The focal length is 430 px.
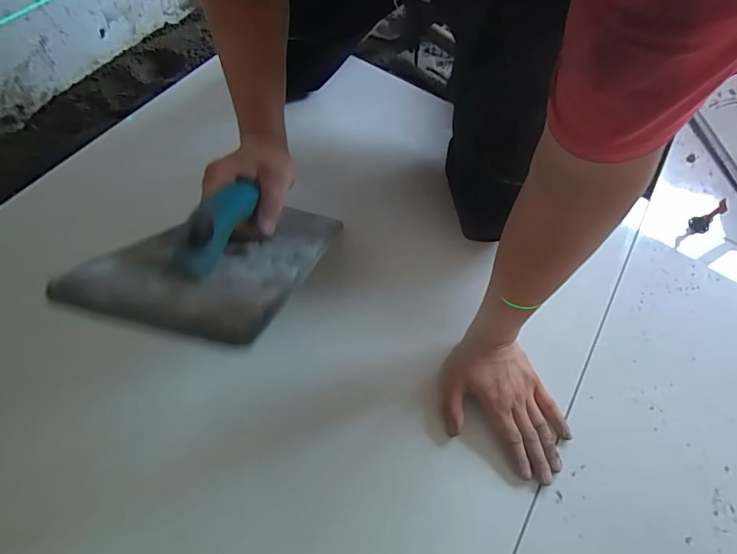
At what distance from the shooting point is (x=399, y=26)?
93.6 cm

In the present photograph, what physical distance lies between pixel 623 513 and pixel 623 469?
4.5cm

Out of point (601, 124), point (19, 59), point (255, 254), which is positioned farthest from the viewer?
point (19, 59)

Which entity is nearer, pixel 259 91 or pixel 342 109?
pixel 259 91

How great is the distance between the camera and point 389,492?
0.52 meters

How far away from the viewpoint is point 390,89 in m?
0.76

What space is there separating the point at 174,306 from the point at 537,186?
29.3cm

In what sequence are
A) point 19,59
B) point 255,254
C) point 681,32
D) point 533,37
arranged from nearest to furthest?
1. point 681,32
2. point 255,254
3. point 533,37
4. point 19,59

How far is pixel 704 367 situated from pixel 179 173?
3.284 feet

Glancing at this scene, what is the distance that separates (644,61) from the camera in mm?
215

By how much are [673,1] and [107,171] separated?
93.6 cm

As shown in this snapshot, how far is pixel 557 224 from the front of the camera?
1.129ft

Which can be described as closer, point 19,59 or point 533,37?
point 533,37

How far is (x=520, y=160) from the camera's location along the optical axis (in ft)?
1.71

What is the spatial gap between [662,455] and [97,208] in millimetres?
975

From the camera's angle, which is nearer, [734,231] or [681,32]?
[681,32]

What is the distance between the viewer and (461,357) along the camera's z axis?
494mm

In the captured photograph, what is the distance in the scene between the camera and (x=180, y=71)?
0.75 meters

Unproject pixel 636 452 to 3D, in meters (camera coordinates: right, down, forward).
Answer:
(0.309, 0.202, 0.498)

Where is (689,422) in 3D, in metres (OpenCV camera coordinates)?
(0.387, 0.175, 0.521)

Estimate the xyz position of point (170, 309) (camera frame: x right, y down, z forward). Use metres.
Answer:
(-0.132, 0.021, 0.289)

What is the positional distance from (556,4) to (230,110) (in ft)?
2.48

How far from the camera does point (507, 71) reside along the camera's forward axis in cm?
51.8
